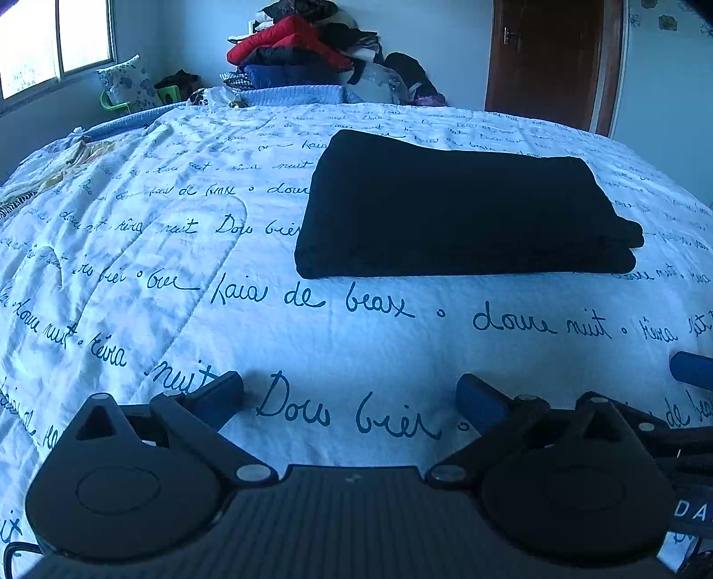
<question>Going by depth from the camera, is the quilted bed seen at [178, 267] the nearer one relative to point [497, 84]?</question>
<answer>yep</answer>
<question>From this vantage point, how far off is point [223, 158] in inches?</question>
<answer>about 14.6 inches</answer>
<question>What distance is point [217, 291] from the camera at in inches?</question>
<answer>about 7.7 inches</answer>
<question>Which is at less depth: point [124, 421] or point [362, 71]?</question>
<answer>point [124, 421]</answer>
